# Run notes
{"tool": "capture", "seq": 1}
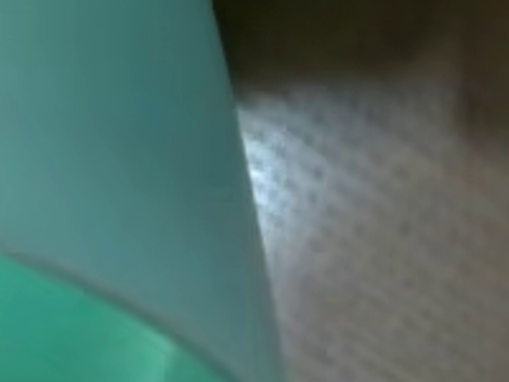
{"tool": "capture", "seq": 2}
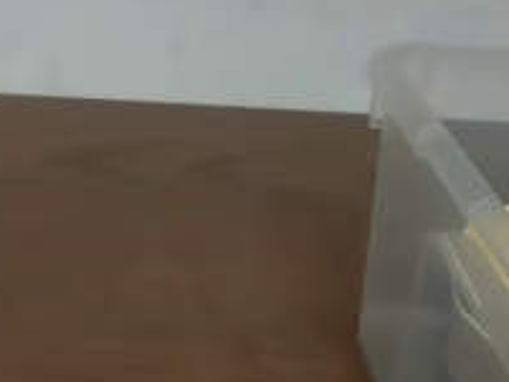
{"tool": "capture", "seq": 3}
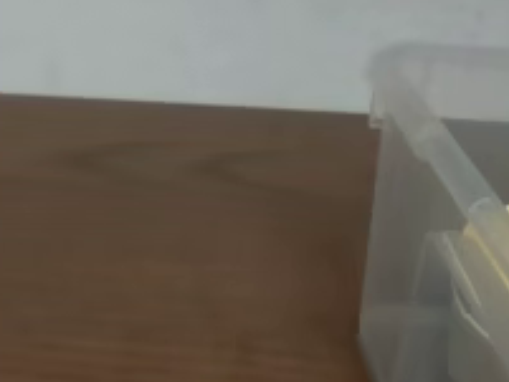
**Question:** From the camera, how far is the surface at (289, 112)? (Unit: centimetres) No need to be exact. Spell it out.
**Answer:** sixty-four centimetres

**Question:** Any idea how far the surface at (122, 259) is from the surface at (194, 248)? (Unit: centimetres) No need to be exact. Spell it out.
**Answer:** four centimetres

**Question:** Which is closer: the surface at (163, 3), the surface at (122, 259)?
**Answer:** the surface at (122, 259)

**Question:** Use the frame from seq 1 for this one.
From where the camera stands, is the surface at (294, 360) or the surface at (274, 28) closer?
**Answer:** the surface at (274, 28)

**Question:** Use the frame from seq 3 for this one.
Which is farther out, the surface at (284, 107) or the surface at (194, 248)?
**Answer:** the surface at (284, 107)

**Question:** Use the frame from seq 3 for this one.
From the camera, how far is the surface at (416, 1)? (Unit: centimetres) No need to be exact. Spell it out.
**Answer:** sixty-one centimetres

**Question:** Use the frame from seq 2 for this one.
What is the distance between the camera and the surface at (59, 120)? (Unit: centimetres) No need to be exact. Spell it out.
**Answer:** fifty-eight centimetres

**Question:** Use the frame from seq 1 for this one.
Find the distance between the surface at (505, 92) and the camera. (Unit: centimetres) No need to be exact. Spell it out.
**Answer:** thirteen centimetres

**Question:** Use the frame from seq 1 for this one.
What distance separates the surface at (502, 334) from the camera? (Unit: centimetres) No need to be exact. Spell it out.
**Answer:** fifteen centimetres

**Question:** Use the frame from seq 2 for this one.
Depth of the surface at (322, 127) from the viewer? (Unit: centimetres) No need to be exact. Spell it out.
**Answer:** sixty-one centimetres

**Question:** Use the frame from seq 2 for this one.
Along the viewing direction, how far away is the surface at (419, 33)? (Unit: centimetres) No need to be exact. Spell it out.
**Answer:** sixty-two centimetres

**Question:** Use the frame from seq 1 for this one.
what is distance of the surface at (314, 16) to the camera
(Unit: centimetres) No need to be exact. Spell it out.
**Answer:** thirteen centimetres

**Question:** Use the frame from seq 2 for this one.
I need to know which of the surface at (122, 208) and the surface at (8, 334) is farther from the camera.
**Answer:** the surface at (122, 208)

